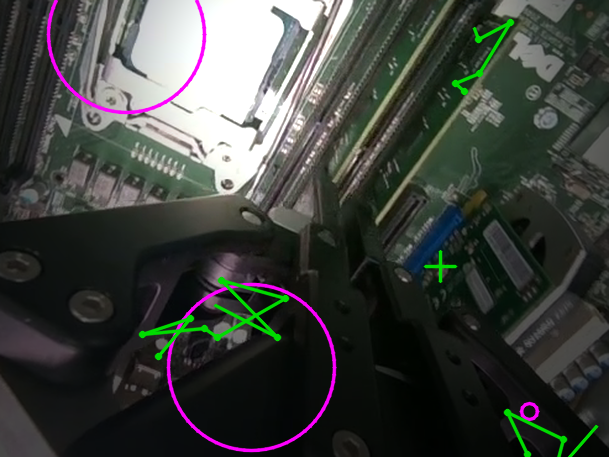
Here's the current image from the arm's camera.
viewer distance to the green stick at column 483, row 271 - 16.6 centimetres
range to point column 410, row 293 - 12.4 centimetres
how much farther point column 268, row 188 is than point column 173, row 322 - 9.5 centimetres
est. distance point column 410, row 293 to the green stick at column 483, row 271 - 5.4 centimetres
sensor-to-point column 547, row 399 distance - 10.5 centimetres
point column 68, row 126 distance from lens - 18.8 centimetres
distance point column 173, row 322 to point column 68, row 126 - 12.1 centimetres
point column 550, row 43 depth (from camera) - 17.0 centimetres
